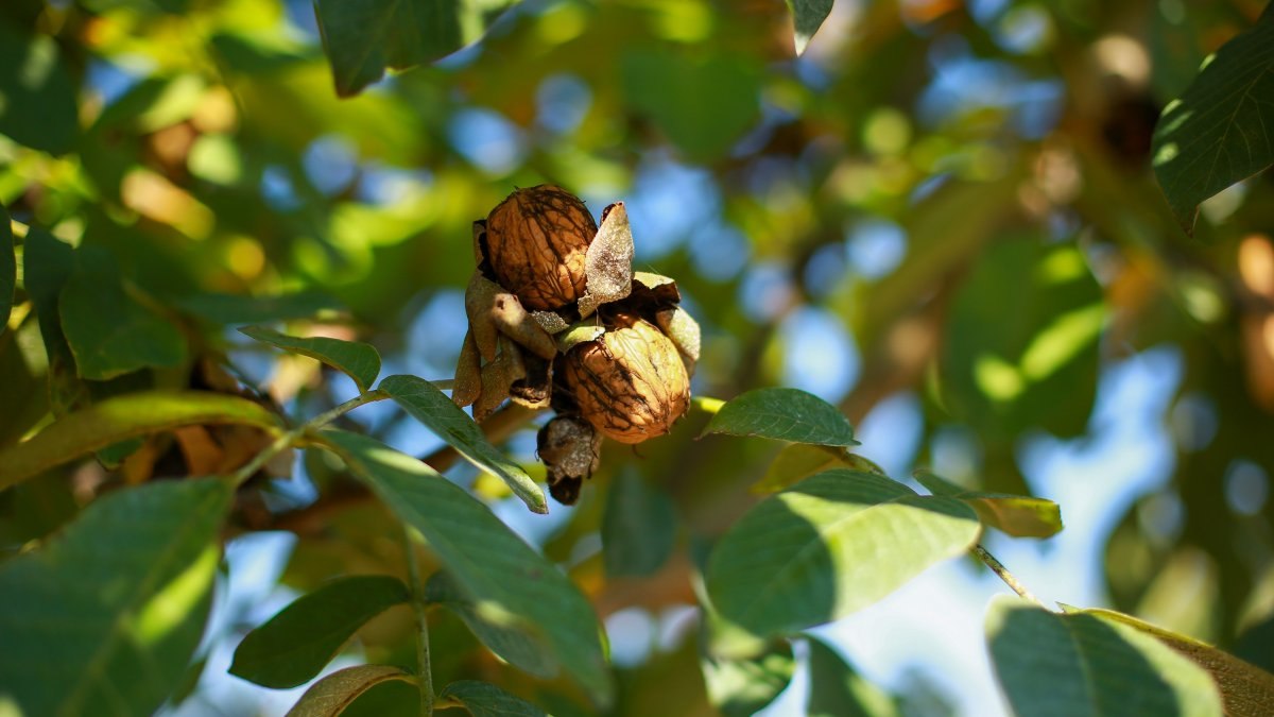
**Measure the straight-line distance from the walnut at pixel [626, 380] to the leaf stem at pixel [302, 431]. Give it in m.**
0.104 meters.

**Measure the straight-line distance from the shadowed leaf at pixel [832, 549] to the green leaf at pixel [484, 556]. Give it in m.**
0.084 meters.

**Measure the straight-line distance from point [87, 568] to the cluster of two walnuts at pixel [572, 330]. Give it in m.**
0.168 meters.

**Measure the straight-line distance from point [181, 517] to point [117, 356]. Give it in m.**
0.157 meters.

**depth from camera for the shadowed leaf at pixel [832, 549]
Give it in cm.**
35.6 centimeters.

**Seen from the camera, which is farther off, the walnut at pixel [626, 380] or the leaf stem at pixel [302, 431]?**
The walnut.

